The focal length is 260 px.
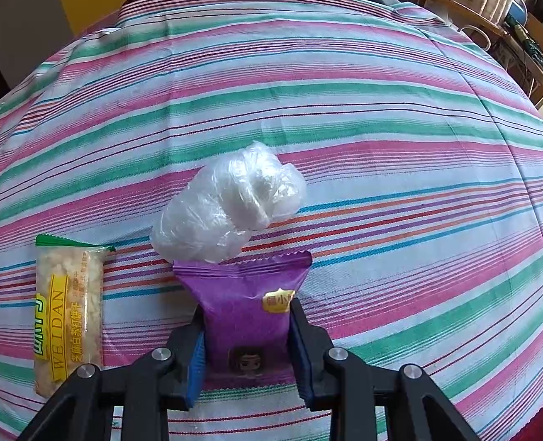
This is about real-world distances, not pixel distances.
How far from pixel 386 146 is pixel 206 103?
0.434 feet

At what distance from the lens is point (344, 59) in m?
0.196

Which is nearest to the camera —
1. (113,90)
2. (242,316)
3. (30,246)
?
(242,316)

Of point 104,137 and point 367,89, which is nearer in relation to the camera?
point 104,137

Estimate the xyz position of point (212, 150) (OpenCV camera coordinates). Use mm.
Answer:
(-37, -45, 155)

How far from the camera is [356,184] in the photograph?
0.149 meters

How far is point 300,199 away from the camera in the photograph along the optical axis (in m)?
0.120

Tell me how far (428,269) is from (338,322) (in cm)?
6.6

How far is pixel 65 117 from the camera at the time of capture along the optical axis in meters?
0.170

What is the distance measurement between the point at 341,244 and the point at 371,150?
7.2 centimetres

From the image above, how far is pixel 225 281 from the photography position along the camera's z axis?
9.9 cm

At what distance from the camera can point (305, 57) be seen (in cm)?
19.3

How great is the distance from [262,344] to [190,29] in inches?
11.65

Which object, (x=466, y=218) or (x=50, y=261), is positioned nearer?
(x=50, y=261)

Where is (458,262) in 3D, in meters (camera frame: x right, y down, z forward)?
(0.123, 0.024, 0.132)

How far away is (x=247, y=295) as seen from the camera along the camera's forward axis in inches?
3.71

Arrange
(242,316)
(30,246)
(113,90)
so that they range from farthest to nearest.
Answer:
(113,90) > (30,246) > (242,316)

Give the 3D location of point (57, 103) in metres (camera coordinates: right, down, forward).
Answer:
(-0.222, -0.132, 0.178)

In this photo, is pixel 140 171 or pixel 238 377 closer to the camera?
pixel 238 377

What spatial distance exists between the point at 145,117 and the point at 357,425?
21.3cm

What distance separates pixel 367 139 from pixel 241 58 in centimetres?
12.8

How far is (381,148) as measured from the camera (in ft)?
0.525

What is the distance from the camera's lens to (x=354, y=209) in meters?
0.143
